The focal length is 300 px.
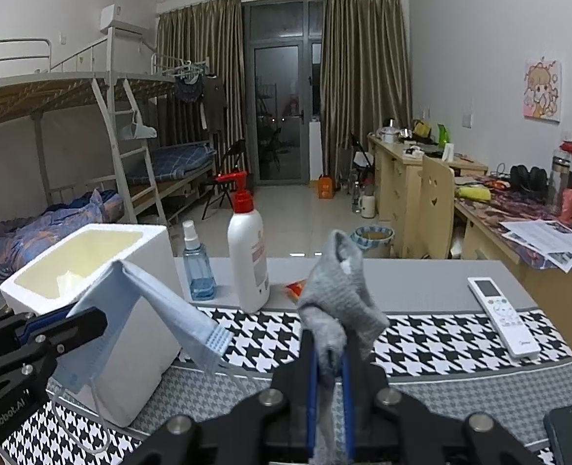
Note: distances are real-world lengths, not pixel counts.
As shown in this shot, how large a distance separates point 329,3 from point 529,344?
161.20 inches

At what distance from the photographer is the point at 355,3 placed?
293.0cm

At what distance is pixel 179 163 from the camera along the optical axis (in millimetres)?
3257

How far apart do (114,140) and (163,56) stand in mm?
2327

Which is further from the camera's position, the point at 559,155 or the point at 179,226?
the point at 179,226

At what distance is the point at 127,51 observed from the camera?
291.8 centimetres

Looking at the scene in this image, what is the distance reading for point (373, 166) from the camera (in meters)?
3.04

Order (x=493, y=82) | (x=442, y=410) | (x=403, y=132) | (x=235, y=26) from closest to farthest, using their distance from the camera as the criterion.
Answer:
(x=442, y=410) < (x=493, y=82) < (x=403, y=132) < (x=235, y=26)

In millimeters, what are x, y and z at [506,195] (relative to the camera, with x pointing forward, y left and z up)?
(960, -866, 172)

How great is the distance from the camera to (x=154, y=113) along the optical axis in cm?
374.3

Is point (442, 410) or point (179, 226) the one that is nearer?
point (442, 410)

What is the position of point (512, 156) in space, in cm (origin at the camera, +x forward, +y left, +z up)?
(128.3, -122.4, 46.5)

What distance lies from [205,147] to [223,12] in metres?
1.90

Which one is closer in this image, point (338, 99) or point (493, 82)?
point (493, 82)

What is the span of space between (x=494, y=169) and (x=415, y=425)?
1952 mm

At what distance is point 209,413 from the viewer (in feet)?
0.90

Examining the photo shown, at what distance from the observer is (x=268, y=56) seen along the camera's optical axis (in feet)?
11.63

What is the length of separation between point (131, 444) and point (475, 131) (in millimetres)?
2309

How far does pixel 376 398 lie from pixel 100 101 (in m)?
2.12

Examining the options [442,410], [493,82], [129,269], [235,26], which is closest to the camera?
[129,269]

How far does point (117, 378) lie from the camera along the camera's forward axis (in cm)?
24.5

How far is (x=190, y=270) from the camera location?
45.9 centimetres

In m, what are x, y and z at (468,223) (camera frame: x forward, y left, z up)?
(0.862, -0.595, 0.040)
